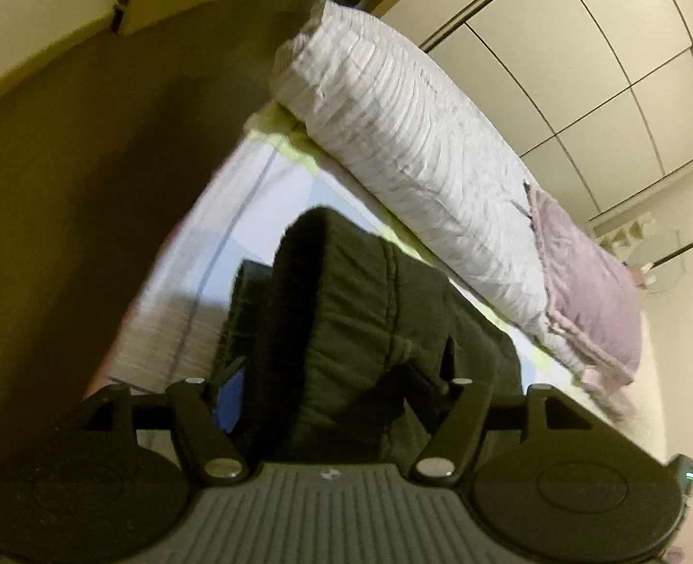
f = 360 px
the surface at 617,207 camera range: 195.2 centimeters.
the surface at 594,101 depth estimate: 148.6 centimeters.
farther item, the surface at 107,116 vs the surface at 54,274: The surface at 107,116.
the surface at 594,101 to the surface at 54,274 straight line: 238.1 centimeters.
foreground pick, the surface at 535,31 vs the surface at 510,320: The surface at 510,320.
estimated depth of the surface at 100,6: 73.2 centimeters.
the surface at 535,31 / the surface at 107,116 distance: 182.8 centimeters.
